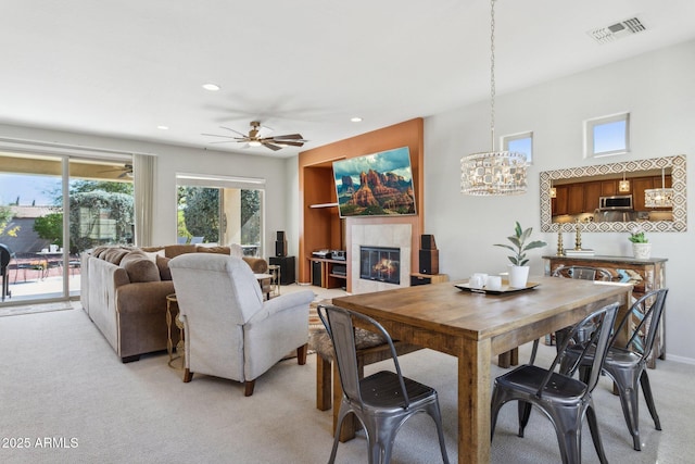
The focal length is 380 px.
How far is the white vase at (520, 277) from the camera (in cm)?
239.6
